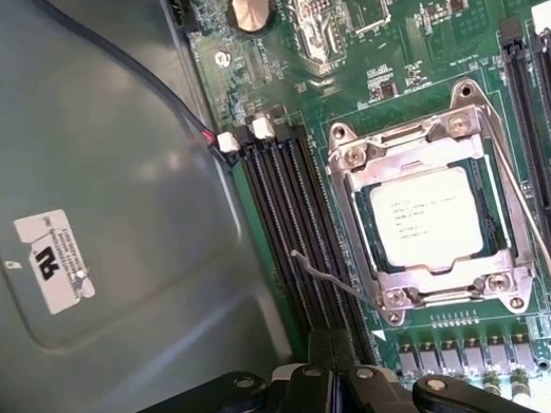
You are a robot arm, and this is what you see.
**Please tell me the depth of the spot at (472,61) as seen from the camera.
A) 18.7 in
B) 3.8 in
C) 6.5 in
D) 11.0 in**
C

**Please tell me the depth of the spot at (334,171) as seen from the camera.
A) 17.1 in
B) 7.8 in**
B

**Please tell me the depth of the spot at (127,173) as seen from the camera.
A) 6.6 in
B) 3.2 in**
A

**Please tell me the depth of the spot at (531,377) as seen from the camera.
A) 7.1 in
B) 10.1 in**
A

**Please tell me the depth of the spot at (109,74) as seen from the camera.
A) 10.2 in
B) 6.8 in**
B

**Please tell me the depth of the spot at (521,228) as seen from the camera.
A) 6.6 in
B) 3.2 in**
A

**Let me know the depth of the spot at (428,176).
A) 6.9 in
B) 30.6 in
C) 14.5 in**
A

